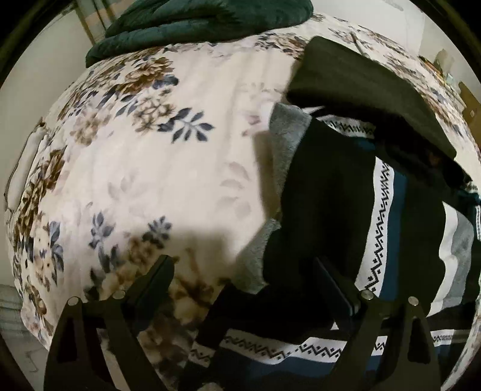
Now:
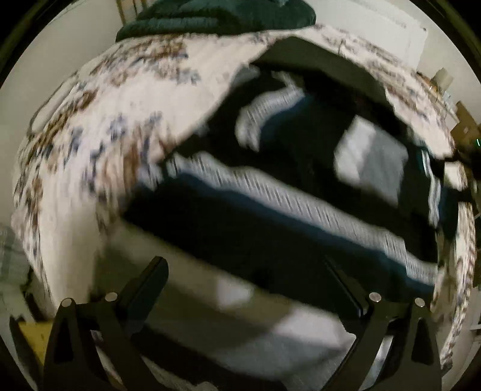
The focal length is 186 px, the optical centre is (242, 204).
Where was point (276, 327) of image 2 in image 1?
out of view
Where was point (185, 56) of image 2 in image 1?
[174, 82]
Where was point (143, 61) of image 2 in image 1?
[116, 95]
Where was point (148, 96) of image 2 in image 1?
[132, 169]
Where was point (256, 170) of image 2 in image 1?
hidden
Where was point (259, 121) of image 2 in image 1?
hidden
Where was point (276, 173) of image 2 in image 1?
hidden
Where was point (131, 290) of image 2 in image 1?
on the gripper
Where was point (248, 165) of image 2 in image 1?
hidden
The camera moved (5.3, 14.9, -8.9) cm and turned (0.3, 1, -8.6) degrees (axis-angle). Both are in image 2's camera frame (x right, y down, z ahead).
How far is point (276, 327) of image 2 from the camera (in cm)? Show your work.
Match in image 1: out of view, so can't triangulate
Estimated depth ≈ 14.0 cm
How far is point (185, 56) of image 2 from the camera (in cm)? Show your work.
Match in image 1: (174, 82)
Lens distortion: too large to triangulate
Estimated depth ≈ 34.1 cm
